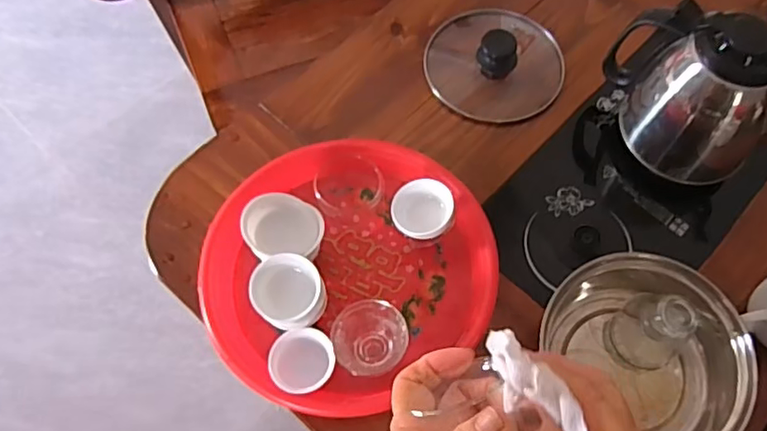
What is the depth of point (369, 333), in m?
0.482
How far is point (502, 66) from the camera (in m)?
0.618
